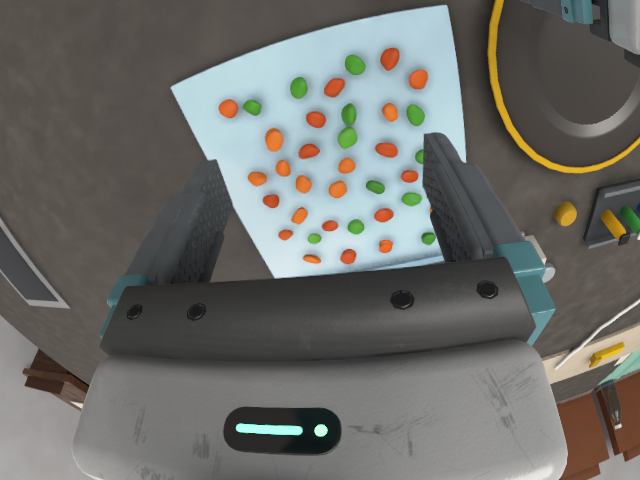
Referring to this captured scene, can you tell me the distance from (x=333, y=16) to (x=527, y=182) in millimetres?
324

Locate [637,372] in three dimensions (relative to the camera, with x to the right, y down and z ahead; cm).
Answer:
(240.3, 100.3, 151.5)

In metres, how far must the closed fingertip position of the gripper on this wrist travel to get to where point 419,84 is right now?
0.214

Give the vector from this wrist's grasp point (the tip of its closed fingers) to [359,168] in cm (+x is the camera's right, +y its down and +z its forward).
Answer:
(4.6, -5.1, 22.7)

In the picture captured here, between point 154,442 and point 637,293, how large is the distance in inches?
39.45

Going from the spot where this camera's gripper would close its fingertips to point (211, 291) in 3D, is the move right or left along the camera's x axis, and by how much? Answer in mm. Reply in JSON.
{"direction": "left", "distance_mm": 25}

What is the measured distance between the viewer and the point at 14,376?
1234 millimetres

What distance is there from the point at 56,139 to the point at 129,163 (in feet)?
0.431

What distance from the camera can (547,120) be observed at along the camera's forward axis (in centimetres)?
30.8

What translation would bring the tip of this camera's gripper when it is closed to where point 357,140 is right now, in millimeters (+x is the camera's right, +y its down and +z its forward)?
(41, -78, 202)

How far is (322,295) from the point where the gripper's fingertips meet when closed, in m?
0.095

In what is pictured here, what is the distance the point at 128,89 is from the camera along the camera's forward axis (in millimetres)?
313

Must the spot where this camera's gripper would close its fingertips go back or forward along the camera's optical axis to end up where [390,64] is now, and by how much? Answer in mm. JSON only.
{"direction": "forward", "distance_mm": 132}

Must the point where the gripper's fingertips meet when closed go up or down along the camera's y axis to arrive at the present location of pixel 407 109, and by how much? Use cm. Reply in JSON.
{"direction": "up", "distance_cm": 10.4}

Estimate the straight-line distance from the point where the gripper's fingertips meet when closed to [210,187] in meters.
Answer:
0.051

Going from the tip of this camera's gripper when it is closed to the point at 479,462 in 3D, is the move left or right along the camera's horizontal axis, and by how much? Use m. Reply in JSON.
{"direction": "right", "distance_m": 0.023}

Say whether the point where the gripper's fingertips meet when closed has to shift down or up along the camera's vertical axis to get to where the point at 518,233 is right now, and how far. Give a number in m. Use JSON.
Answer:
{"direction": "down", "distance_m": 0.031}

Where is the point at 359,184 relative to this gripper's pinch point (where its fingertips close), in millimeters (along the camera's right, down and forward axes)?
(47, -34, 242)

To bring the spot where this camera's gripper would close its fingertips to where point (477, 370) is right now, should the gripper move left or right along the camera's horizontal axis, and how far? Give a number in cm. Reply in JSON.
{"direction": "right", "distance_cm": 2.5}

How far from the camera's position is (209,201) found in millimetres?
136
